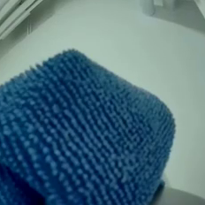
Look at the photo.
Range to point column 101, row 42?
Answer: 126.8 cm
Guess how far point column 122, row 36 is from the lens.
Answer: 119.9 cm
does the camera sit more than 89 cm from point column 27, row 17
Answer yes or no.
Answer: Yes
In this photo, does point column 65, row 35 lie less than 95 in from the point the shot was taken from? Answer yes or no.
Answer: Yes
